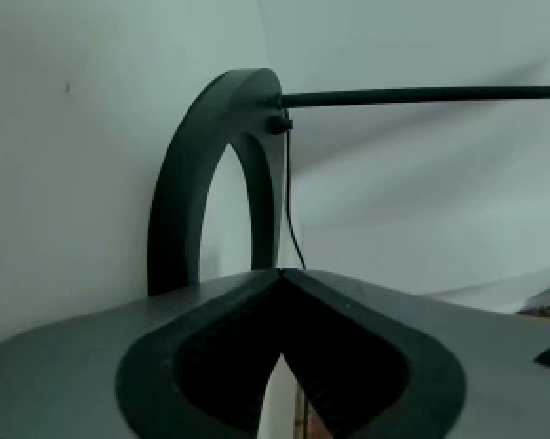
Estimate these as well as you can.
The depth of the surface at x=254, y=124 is 151 millimeters.
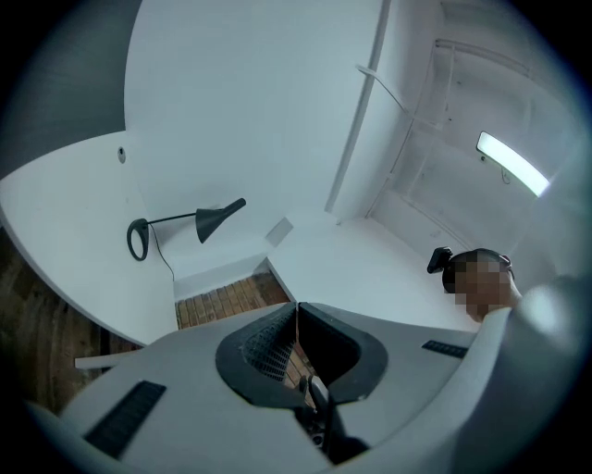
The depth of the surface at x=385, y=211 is 1574 millimeters.
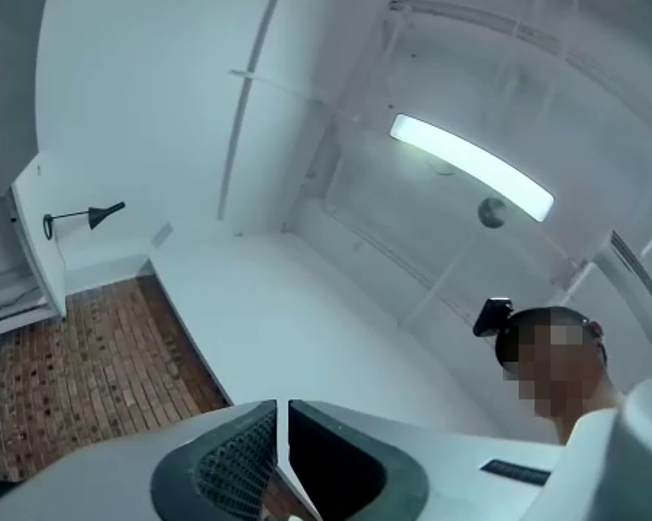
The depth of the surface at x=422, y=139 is 1371 millimeters.
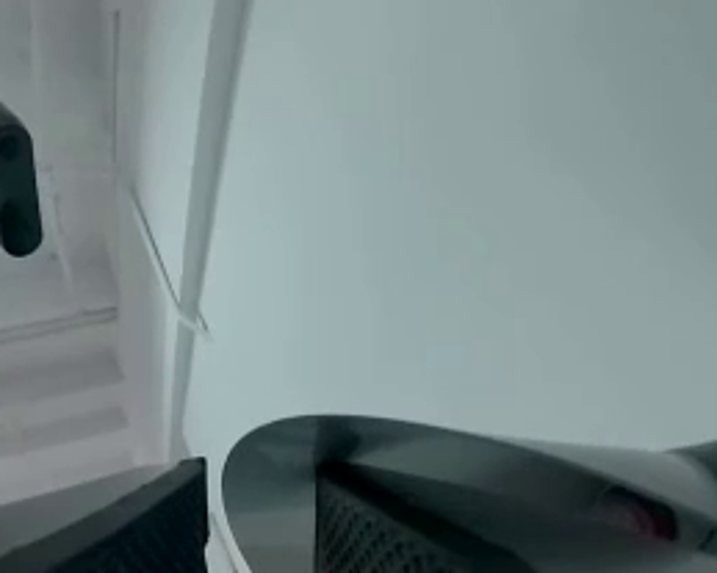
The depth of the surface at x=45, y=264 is 1981 millimeters.
